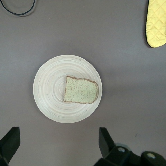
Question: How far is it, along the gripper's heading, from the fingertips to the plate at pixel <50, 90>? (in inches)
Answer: about 17in

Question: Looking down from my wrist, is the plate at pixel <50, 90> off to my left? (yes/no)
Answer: yes

